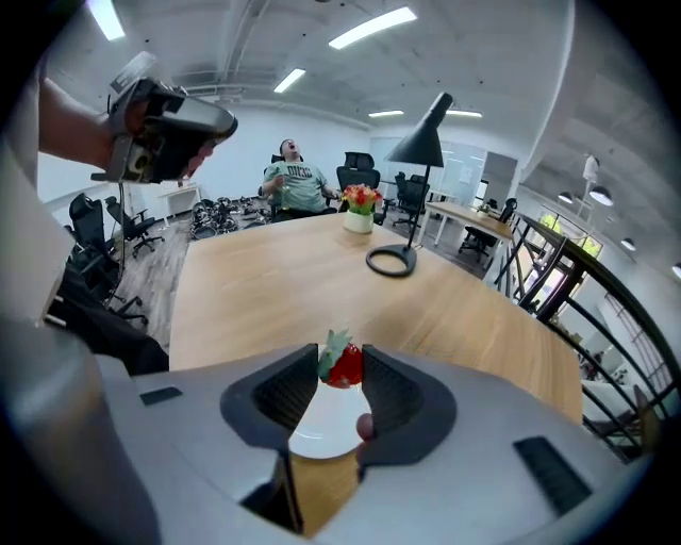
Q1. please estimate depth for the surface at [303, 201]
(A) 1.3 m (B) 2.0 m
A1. (A)

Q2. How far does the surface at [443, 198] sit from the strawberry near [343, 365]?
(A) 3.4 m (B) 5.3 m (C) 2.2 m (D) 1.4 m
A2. (B)

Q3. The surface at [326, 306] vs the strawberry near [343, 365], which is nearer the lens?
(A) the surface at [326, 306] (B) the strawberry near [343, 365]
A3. (B)

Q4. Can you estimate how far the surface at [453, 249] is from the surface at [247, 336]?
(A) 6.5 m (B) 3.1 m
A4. (B)

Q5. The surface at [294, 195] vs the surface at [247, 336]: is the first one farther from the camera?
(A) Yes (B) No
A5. (A)

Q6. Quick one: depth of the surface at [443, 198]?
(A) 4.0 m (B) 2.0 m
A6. (A)

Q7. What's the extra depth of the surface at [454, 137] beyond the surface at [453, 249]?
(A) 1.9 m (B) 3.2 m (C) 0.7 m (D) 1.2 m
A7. (C)

